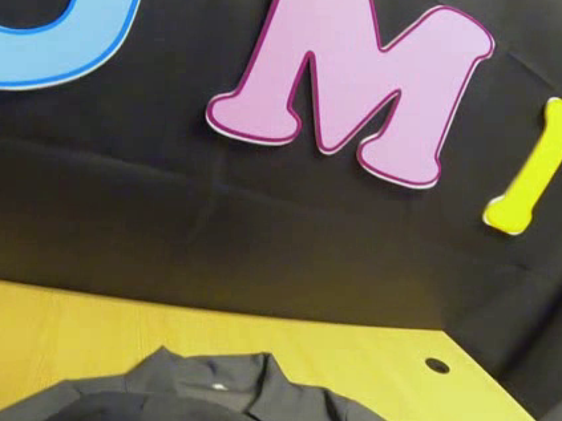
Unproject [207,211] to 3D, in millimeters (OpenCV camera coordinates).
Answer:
(-95, 1, 553)

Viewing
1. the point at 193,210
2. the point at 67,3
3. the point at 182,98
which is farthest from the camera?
the point at 193,210

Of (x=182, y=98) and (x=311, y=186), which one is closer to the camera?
(x=182, y=98)

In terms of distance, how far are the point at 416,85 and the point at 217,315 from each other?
489 mm

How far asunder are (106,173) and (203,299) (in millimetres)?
276

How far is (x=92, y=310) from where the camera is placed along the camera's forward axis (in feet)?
1.810

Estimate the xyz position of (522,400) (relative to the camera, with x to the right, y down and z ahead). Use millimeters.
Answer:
(579, 442, 762)

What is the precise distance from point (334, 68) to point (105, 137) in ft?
0.949

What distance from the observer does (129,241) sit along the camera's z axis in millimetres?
546

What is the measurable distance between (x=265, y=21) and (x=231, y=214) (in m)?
0.285

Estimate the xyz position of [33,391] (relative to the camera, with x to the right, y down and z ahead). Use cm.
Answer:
(-26.0, 21.9, 36.1)

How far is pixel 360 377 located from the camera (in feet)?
1.978

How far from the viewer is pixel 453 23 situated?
0.511 m

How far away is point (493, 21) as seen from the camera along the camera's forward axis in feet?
1.741

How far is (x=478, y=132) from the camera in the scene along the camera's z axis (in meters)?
0.605

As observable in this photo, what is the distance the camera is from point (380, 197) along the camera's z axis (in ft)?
2.001

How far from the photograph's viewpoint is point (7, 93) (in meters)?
0.387

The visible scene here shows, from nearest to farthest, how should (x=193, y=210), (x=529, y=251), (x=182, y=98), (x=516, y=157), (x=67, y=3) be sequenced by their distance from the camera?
1. (x=67, y=3)
2. (x=182, y=98)
3. (x=193, y=210)
4. (x=516, y=157)
5. (x=529, y=251)

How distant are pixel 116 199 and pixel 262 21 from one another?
0.307 metres

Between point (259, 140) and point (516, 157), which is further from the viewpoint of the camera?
point (516, 157)

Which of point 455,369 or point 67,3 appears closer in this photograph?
point 67,3

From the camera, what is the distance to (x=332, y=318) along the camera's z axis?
2.386 feet

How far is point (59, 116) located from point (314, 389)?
497mm
